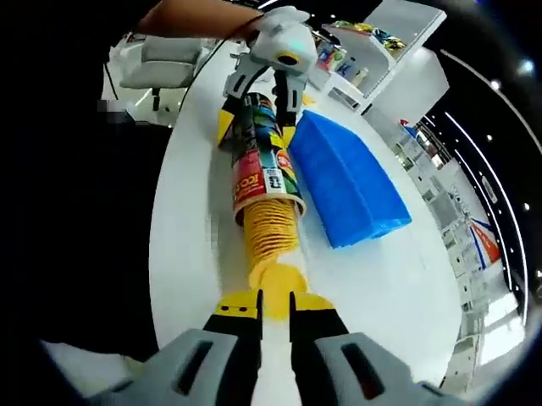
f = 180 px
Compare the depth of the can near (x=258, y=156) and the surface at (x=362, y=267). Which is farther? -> The surface at (x=362, y=267).
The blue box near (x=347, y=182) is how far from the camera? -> ~20.6 cm.
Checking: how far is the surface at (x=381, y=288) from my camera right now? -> ~23.4 cm.
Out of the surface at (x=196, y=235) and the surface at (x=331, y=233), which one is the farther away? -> The surface at (x=331, y=233).
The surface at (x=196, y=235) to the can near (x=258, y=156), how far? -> ~9.4 cm.
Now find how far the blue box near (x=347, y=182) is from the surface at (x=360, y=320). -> ~18.5 cm.
